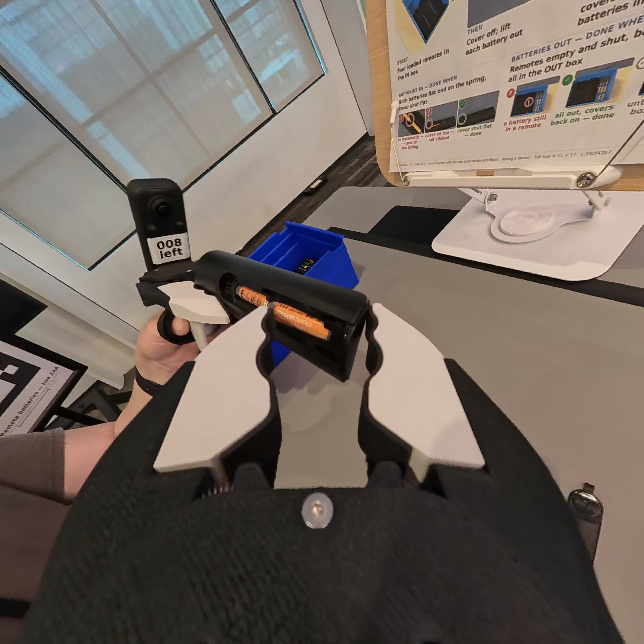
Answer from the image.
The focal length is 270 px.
Operator: Guess how far the point at <432, 176> is from the lens.
Robot: roughly 33 cm
Operator: What's the distance from my viewpoint to the point at <39, 240>?
Robot: roughly 206 cm
Operator: Depth estimate for the point at <255, 180>, please.
Robot: roughly 276 cm
Operator: Which object has the greater depth, the point at <313, 59> or the point at <37, 173>?
Robot: the point at <313, 59>
